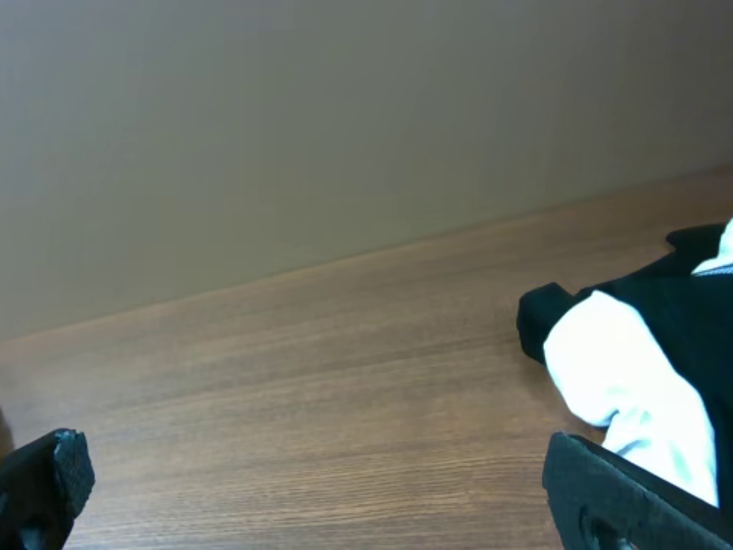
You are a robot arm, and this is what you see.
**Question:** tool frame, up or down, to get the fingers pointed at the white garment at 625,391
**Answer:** down

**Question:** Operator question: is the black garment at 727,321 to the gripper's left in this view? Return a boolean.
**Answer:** false

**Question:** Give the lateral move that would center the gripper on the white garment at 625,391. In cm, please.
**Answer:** 17.6 to the right

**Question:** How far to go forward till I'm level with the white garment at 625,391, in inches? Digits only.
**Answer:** 6.3

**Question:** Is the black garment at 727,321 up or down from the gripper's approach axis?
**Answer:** down

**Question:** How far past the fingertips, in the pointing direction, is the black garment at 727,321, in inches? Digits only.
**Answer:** 8.2

